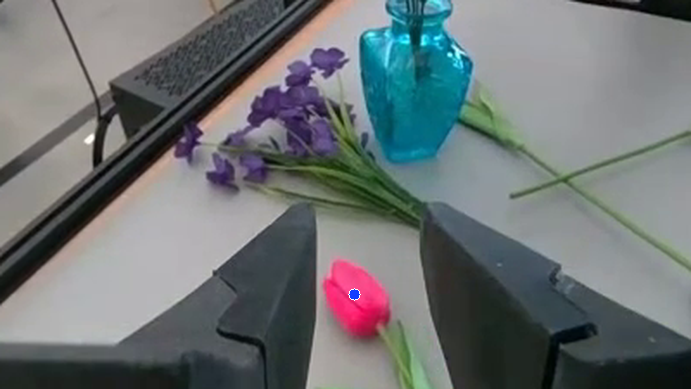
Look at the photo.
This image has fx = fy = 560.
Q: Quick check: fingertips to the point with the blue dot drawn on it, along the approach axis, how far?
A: 17.5 centimeters
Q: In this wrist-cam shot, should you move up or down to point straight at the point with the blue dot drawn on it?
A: down
